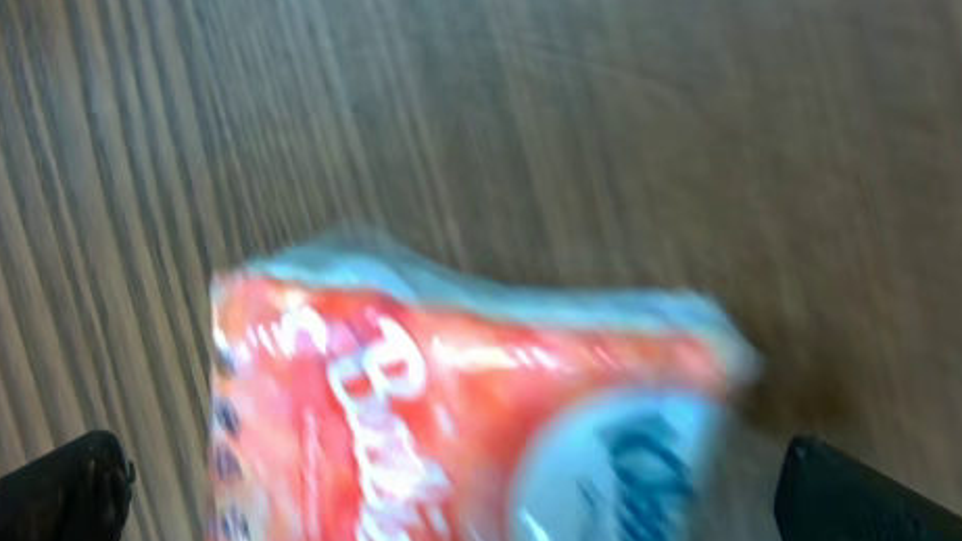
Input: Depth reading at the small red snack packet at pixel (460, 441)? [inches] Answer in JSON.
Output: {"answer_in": 3.3}
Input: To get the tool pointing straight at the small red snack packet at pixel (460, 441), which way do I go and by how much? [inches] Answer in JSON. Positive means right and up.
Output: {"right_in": 0.0, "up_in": 0.5}
